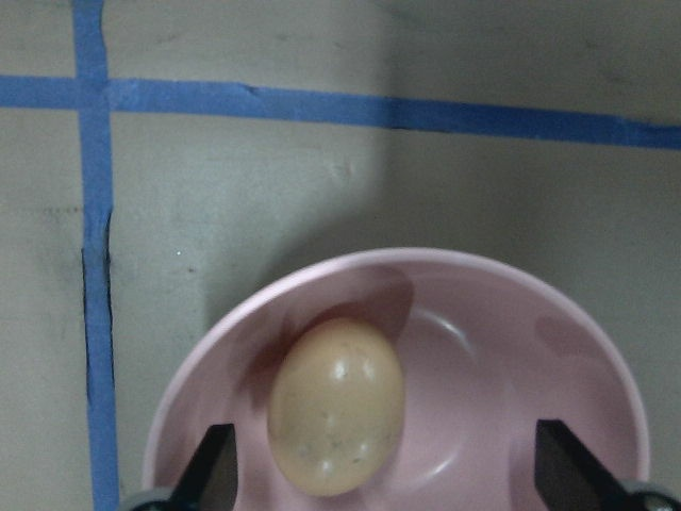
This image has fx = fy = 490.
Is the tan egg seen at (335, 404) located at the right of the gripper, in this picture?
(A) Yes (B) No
B

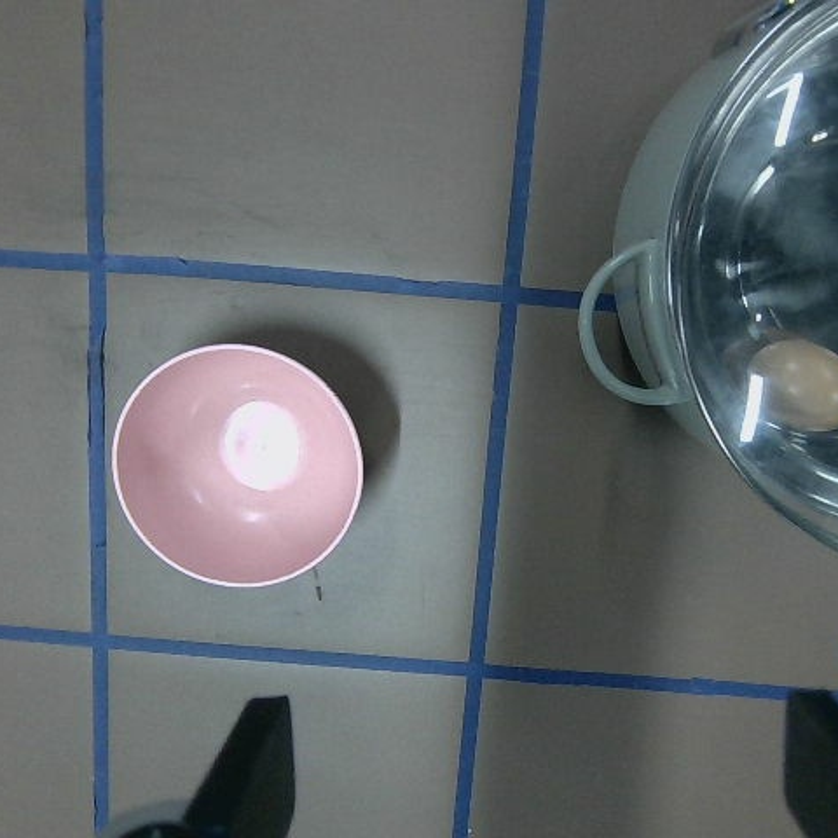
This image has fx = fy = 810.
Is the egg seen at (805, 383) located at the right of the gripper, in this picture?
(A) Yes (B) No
A

